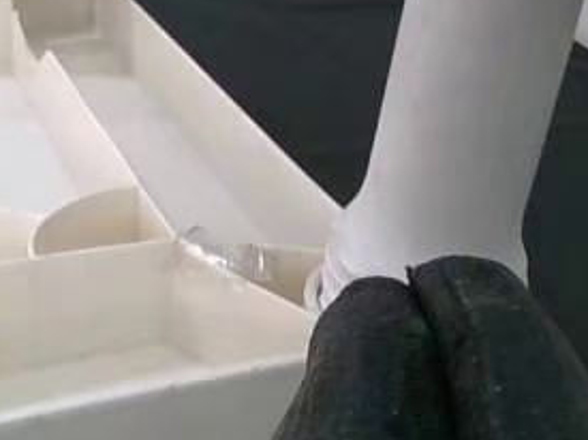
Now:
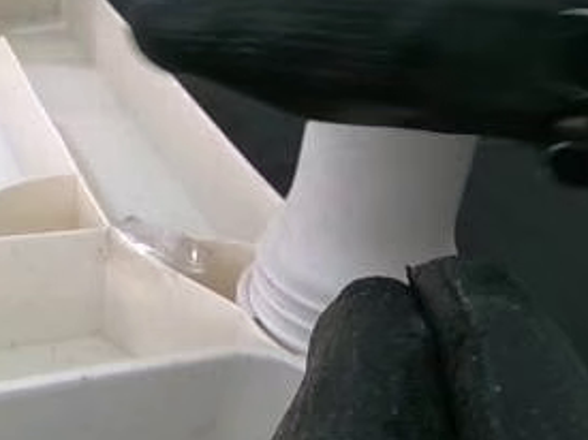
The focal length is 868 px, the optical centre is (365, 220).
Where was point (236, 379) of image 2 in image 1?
hidden
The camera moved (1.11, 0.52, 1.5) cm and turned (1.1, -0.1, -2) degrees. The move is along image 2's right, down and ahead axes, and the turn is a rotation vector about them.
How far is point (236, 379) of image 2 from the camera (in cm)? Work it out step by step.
In image 1: hidden, so can't triangulate
Depth ≈ 17.2 cm
